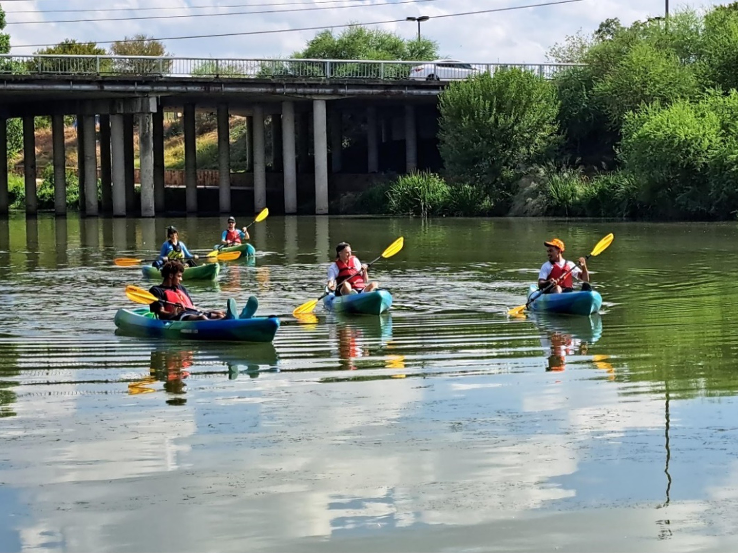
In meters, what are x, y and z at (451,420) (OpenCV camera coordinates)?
(0.63, 1.09, 10.13)

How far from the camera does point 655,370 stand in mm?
12460

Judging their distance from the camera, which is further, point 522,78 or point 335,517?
point 522,78

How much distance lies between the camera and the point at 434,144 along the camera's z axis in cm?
6691

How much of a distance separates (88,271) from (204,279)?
3.33m

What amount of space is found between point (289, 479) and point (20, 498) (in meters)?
1.65

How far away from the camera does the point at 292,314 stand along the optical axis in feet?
60.4

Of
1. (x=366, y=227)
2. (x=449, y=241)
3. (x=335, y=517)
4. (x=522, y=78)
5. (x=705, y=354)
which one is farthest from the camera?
(x=522, y=78)

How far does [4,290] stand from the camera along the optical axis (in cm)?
2251

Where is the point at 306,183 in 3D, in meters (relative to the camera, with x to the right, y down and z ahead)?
(-3.04, -4.56, 65.22)

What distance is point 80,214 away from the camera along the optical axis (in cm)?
6000

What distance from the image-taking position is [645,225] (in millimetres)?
42450

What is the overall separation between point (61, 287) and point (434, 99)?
123ft

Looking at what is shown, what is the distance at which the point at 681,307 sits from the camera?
18585 mm

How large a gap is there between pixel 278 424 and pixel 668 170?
37.0m

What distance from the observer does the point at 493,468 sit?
8626mm

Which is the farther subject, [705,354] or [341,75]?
[341,75]

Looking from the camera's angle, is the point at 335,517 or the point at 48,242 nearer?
the point at 335,517

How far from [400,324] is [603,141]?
1675 inches

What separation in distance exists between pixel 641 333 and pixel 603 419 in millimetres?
5729

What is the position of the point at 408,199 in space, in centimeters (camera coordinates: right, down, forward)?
(162, -318, 5483)

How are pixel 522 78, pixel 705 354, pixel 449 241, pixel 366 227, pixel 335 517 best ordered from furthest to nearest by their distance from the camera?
1. pixel 522 78
2. pixel 366 227
3. pixel 449 241
4. pixel 705 354
5. pixel 335 517

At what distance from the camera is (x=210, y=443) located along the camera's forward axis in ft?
31.2
